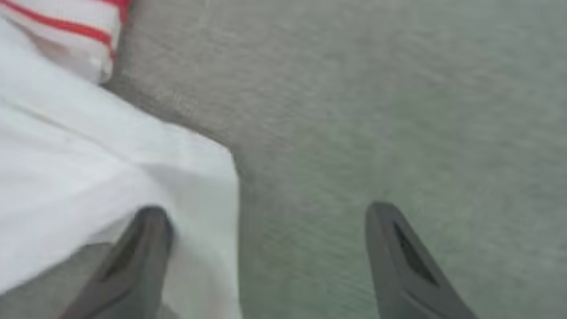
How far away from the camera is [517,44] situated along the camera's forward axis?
178 millimetres

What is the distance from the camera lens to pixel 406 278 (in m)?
0.089

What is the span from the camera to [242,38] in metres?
0.166

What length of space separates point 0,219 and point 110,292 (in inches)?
3.03

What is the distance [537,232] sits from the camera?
16.8 centimetres

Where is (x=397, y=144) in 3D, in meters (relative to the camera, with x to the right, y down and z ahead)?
(0.037, -0.005, 0.165)

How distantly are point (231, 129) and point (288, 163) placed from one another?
0.021 m

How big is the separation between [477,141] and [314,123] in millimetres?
55

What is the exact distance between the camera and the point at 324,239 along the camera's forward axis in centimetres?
15.7

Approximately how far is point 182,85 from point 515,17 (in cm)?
12.2

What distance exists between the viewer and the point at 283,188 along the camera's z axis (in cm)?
16.0

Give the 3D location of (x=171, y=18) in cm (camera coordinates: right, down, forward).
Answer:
(-3.8, -4.8, 16.5)

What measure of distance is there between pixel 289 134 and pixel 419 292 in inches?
3.33

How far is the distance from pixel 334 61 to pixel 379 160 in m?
0.036

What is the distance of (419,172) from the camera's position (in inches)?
6.49

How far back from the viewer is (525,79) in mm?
176

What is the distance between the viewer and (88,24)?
0.155 m

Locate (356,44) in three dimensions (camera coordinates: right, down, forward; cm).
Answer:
(2.5, -3.9, 17.0)
